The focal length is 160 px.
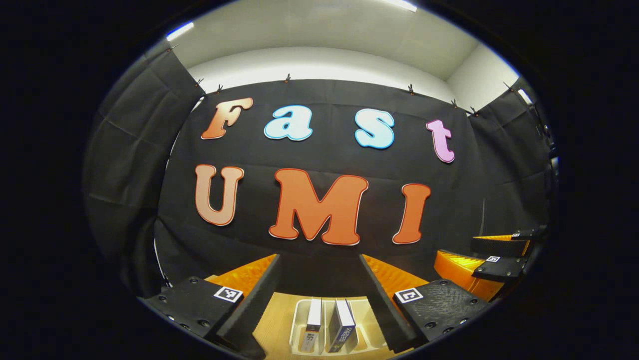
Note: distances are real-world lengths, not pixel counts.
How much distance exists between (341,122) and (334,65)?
599mm

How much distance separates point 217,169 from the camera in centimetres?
68.4

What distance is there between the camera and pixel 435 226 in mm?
579

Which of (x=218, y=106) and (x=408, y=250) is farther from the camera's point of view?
(x=218, y=106)

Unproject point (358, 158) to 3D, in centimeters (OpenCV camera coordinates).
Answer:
(16.8, -11.7, 64.8)

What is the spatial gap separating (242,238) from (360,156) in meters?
0.670

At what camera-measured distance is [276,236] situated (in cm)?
62.2

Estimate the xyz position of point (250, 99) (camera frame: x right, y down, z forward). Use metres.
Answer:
(-0.381, -0.535, 0.724)

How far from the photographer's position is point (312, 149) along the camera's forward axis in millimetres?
663

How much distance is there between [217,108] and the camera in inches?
29.08

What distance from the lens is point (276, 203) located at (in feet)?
2.100

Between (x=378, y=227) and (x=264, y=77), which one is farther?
(x=264, y=77)

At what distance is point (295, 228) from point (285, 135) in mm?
461

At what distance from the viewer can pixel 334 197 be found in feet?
2.041

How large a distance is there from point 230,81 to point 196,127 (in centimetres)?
47.0

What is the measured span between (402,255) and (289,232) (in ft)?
1.704

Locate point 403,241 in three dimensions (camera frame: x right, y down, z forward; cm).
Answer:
(36.7, 28.7, 57.9)

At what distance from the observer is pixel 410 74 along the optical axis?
761 millimetres

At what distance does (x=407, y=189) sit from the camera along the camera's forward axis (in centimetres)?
60.4

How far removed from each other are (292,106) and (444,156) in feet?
2.704
